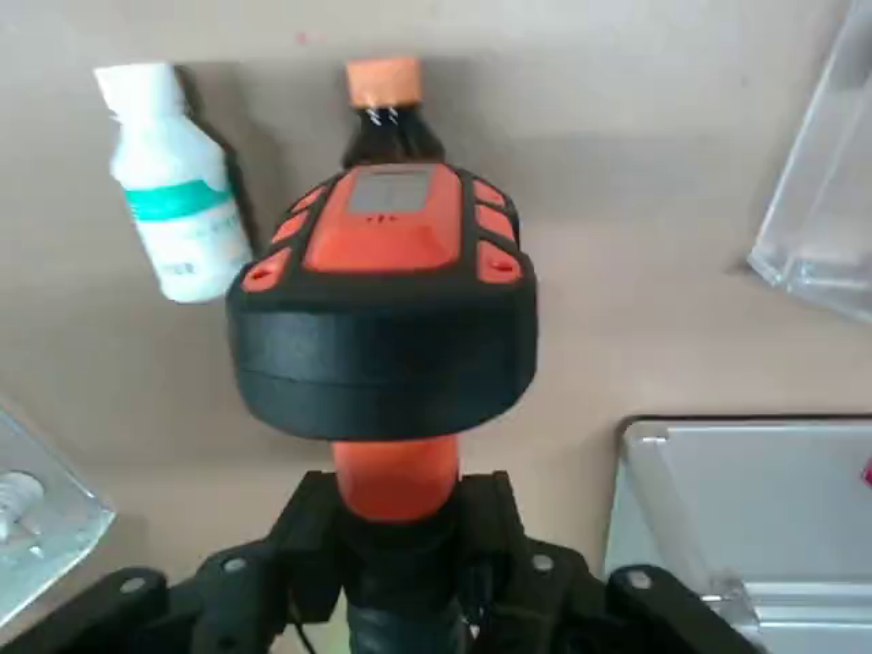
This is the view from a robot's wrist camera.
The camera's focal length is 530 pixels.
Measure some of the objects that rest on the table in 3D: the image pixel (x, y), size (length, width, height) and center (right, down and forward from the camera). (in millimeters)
1. white plastic bottle: [173, 179]; [96, 41, 45]; [-112, -66, 238] mm

